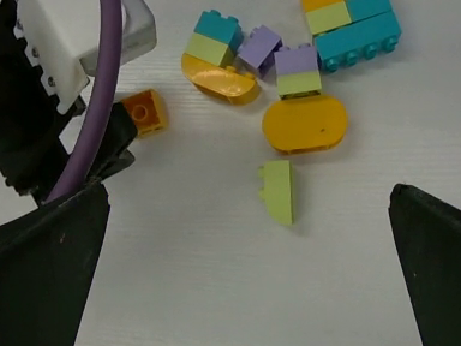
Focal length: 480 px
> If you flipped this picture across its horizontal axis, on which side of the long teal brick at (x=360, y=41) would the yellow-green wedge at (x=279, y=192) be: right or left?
left
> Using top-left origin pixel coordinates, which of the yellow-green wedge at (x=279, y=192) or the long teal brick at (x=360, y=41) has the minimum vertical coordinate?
the long teal brick
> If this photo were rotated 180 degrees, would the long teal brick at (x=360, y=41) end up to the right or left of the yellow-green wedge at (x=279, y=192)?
left
